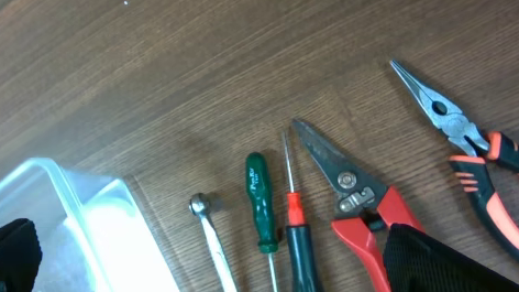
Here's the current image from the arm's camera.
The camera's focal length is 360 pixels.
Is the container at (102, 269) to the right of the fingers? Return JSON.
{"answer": false}
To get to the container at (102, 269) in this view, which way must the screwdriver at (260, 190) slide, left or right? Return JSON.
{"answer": "left"}
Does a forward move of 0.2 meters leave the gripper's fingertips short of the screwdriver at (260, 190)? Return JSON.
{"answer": false}
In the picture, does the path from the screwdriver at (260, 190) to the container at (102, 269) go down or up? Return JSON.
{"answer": "down"}
